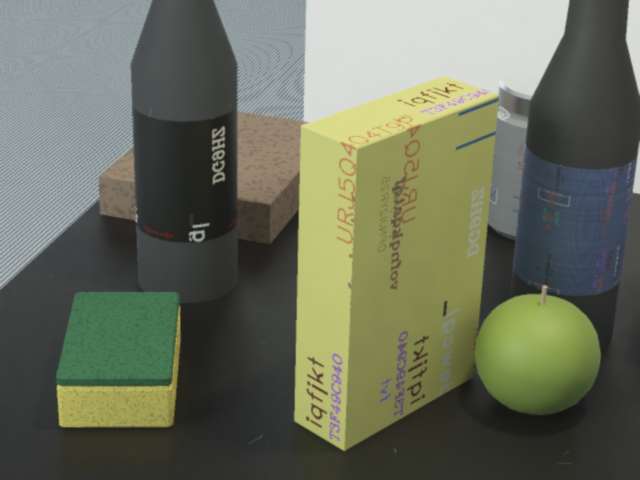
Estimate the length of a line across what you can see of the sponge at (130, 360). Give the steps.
Physical size ≈ 6.0 cm
Edge pixels: (60, 360), (178, 360)
Size in pixels = 178 - 60 = 118 px
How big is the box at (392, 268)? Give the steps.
Physical size ≈ 17.0 cm
Edge pixels: (386, 426), (400, 91)
Size in pixels = sqrt((400 - 386)^2 + (426 - 91)^2) = 335 px
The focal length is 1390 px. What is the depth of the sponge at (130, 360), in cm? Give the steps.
Distance from the camera = focal length * physical size / size in pixels = 1390 * 6.0 / 118 = 70.7 cm
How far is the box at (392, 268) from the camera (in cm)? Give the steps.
Distance from the camera = focal length * physical size / size in pixels = 1390 * 17.0 / 335 = 70.5 cm
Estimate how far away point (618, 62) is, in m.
0.71
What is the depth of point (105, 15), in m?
3.94
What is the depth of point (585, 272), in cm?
75.2
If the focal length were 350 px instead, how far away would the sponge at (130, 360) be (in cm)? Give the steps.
Distance from the camera = focal length * physical size / size in pixels = 350 * 6.0 / 118 = 17.8 cm
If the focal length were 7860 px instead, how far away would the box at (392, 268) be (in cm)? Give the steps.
Distance from the camera = focal length * physical size / size in pixels = 7860 * 17.0 / 335 = 398.9 cm
